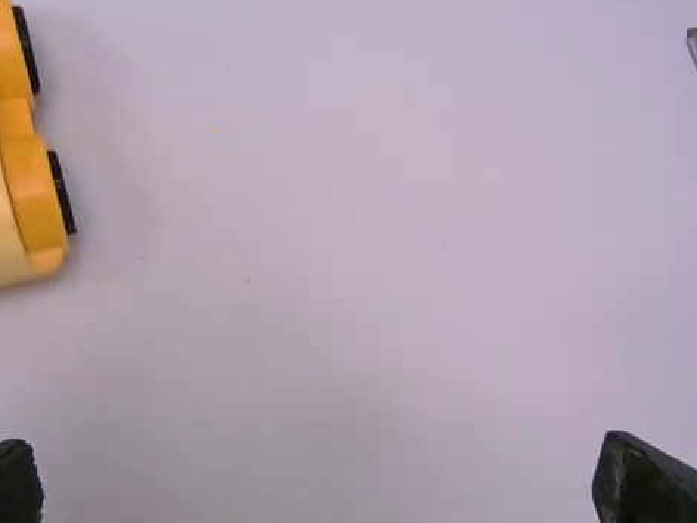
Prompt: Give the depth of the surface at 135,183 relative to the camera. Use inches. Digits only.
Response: 7.7

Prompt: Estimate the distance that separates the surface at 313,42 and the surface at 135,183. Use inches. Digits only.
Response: 3.7

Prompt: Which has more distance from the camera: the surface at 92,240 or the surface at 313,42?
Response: surface at 313,42

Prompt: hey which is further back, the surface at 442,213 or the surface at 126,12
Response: surface at 442,213

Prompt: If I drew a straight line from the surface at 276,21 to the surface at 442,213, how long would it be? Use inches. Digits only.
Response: 4.0

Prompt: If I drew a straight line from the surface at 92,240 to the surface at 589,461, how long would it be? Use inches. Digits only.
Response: 8.5

